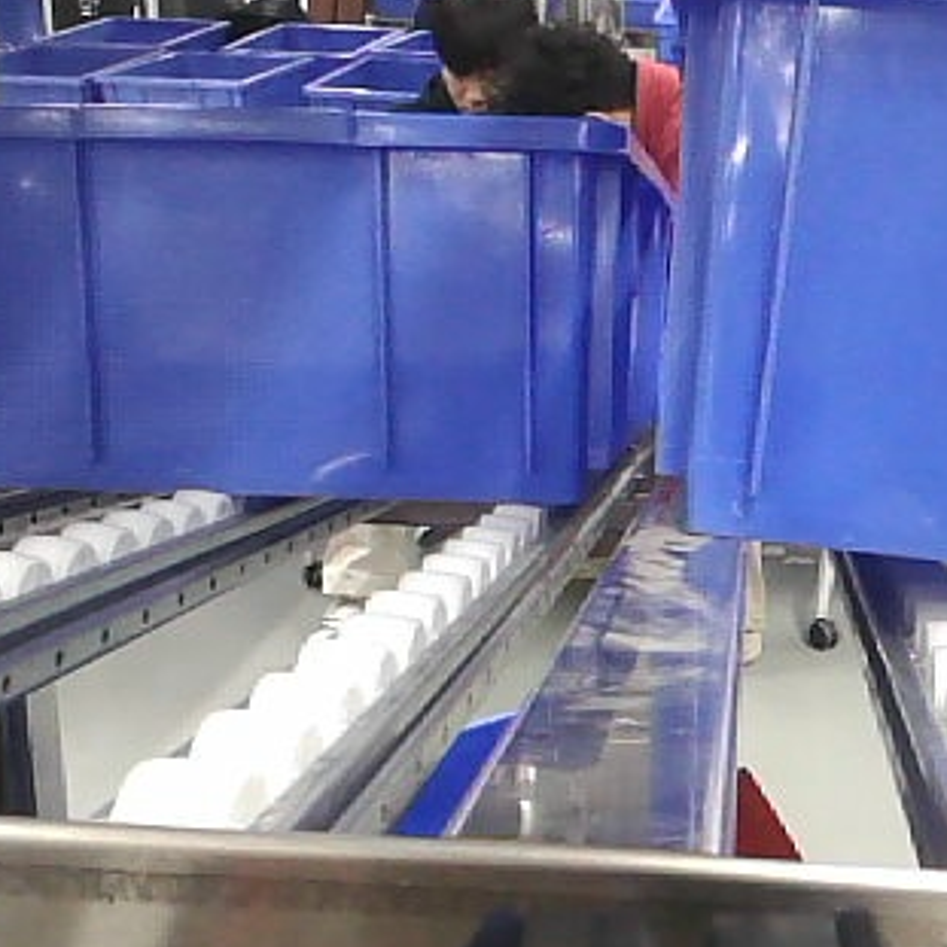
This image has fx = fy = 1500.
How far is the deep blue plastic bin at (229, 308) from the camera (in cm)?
66.8
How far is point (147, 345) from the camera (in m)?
0.685
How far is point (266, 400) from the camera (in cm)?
68.8
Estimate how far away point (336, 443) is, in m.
0.691
